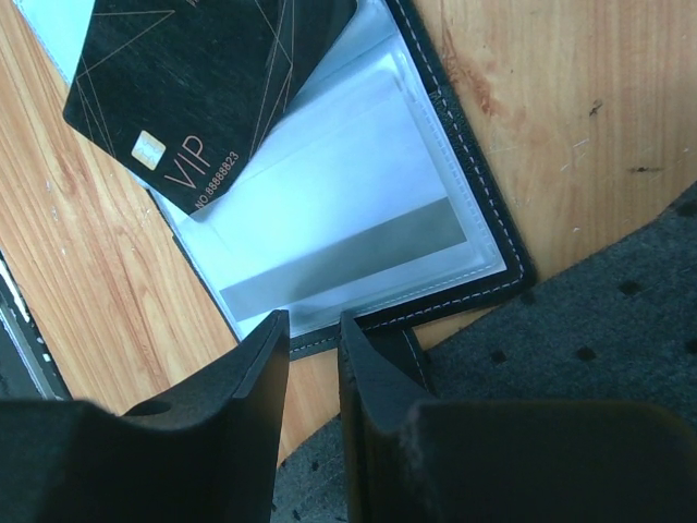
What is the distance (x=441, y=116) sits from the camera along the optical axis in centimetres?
11.6

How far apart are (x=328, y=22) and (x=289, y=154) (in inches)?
1.39

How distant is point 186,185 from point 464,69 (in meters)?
0.085

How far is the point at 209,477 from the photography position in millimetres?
56

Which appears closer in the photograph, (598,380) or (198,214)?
(598,380)

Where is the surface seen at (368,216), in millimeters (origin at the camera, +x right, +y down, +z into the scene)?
(5, -13, 131)

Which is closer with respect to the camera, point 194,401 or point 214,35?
point 194,401

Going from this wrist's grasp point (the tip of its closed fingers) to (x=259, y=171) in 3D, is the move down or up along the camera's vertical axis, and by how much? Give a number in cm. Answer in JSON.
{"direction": "up", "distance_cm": 4.5}

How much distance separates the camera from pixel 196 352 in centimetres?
18.5

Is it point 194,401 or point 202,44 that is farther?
point 202,44

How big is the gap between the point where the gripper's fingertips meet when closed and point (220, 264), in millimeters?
36

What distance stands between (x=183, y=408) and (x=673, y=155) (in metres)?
0.116

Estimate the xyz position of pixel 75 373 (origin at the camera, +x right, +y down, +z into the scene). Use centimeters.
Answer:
(-13.1, 5.3, 21.8)

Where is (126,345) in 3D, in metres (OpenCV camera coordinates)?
(-0.095, 0.036, 0.197)

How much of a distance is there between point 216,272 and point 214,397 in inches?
3.30

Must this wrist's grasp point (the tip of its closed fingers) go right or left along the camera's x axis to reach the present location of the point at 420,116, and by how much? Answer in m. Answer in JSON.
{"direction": "right", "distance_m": 0.030}

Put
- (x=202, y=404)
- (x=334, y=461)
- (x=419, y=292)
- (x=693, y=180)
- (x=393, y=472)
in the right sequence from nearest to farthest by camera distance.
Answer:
1. (x=393, y=472)
2. (x=202, y=404)
3. (x=693, y=180)
4. (x=419, y=292)
5. (x=334, y=461)

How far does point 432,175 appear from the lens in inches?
4.81

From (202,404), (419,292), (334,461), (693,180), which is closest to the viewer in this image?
(202,404)

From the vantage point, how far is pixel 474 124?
11.9 centimetres

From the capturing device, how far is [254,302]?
0.157 metres

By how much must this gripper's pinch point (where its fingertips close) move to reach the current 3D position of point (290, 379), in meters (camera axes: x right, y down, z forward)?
(-0.010, 0.025, 0.026)

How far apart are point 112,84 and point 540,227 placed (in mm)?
122

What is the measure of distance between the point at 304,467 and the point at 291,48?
0.479 ft

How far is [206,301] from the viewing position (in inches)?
6.78

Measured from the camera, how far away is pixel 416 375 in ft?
0.477

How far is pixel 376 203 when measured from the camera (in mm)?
129
